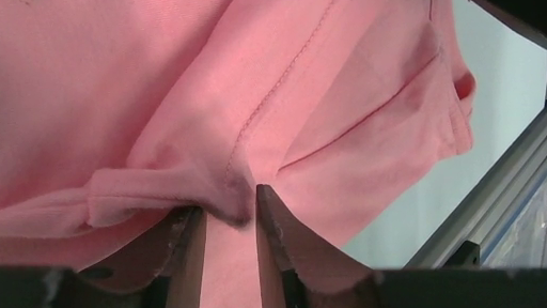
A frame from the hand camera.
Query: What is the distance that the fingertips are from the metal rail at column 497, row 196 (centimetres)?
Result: The fingertips are 32 centimetres from the metal rail at column 497, row 196.
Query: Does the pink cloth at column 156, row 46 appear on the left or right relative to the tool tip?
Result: Left, judging by the image.
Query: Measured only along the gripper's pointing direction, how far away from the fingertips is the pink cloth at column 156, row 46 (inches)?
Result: 1 inch more.
